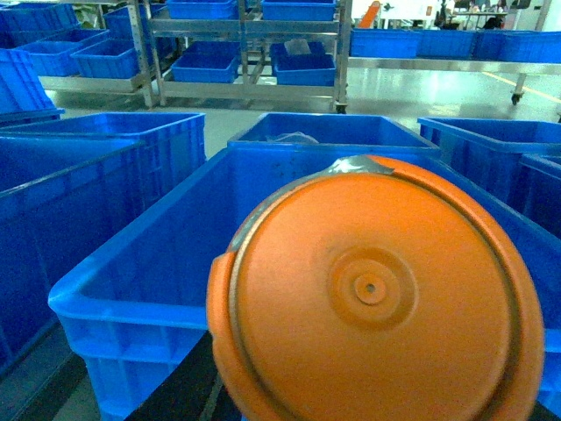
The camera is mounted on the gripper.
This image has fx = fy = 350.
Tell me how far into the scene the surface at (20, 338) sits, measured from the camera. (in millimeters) 348 millimeters
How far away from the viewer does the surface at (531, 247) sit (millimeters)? 292 millimeters
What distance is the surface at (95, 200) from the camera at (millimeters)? 470 millimeters
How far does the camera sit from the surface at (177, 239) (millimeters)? 325 millimeters
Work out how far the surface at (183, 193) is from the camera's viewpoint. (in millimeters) 341 millimeters
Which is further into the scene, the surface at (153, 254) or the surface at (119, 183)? The surface at (119, 183)
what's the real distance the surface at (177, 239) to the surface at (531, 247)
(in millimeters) 307 millimeters
